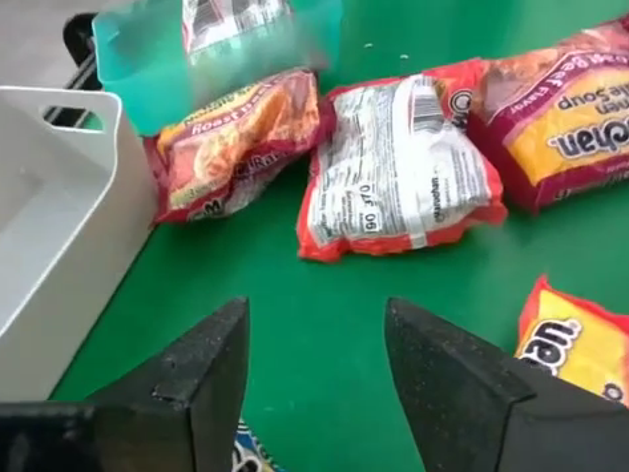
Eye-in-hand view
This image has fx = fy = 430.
Prompt: What is the depth value of pixel (241,343), in cm? A rough figure will do.
Response: 9

Prompt: Which is farther from the spot the photo was taken from, pixel (120,317) or pixel (133,99)?
Response: pixel (133,99)

Prompt: Depth-wise, which is further back, pixel (213,353) or pixel (491,148)?
Response: pixel (491,148)

Prompt: Depth of pixel (221,150) from the viewer, in cm? A rough figure will do.
Response: 25

Prompt: how far apart pixel (120,317) and pixel (133,99)
[cm] A rough figure will do.
Response: 16

Prompt: How far away from the viewer does pixel (3,270) sit, in cm? A rough figure will do.
Response: 28

Prompt: How far is pixel (3,270) away from pixel (491,148), in cm? A rough figure will do.
Response: 33

